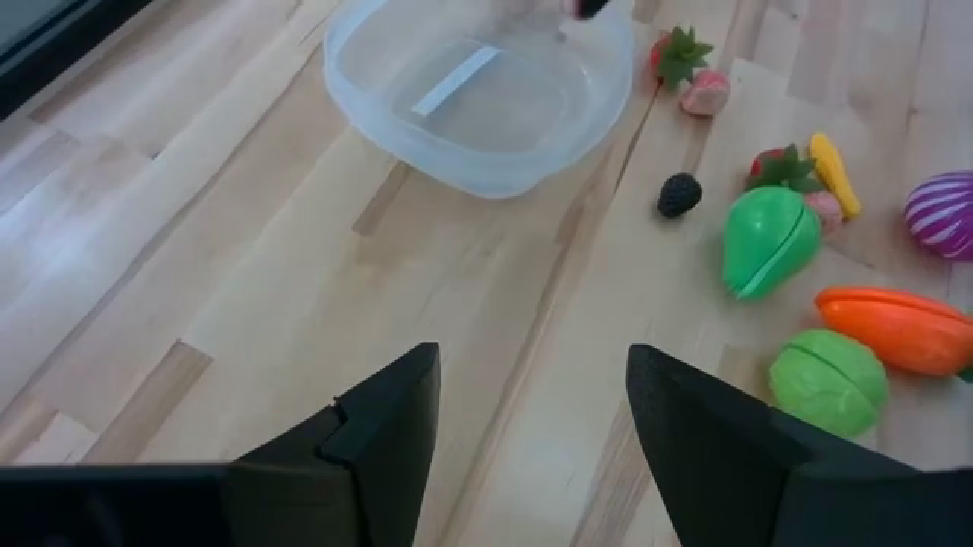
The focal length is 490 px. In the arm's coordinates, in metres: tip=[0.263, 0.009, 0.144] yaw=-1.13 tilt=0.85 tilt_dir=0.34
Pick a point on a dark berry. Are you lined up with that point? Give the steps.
Dark berry: at (680, 193)
Where the gripper would land if lowered vertically: (479, 461)
Gap right in the picture: about 0.115 m
Gap up in the picture: about 0.148 m
Picture right, in the arm's axes = (cos(yaw), sin(yaw)) = (cos(-1.13), sin(-1.13)) = (0.427, -0.904)
Picture up, in the arm's axes = (-sin(yaw), cos(yaw)) = (0.904, 0.427)
Move = gap right * picture right + gap up * picture up = 0.115 * (0.427, -0.904) + 0.148 * (0.904, 0.427) = (0.183, -0.041) m
Target = tip + move = (0.263, 0.009) + (0.183, -0.041) = (0.446, -0.032) m
Length of the move = sqrt(0.183^2 + (-0.041)^2) = 0.188 m
Lined up (within 0.02 m)? 0.188 >= 0.02, so no
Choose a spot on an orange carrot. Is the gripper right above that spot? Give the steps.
Orange carrot: at (897, 325)
Where the gripper would land if lowered vertically: (479, 461)
Gap right in the picture: about 0.211 m
Gap up in the picture: about 0.062 m
Picture right, in the arm's axes = (cos(yaw), sin(yaw)) = (cos(-1.13), sin(-1.13)) = (0.427, -0.904)
Picture up, in the arm's axes = (-sin(yaw), cos(yaw)) = (0.904, 0.427)
Move = gap right * picture right + gap up * picture up = 0.211 * (0.427, -0.904) + 0.062 * (0.904, 0.427) = (0.146, -0.164) m
Target = tip + move = (0.263, 0.009) + (0.146, -0.164) = (0.409, -0.155) m
Length of the move = sqrt(0.146^2 + (-0.164)^2) = 0.220 m
Lined up (within 0.02 m)? 0.220 >= 0.02, so no
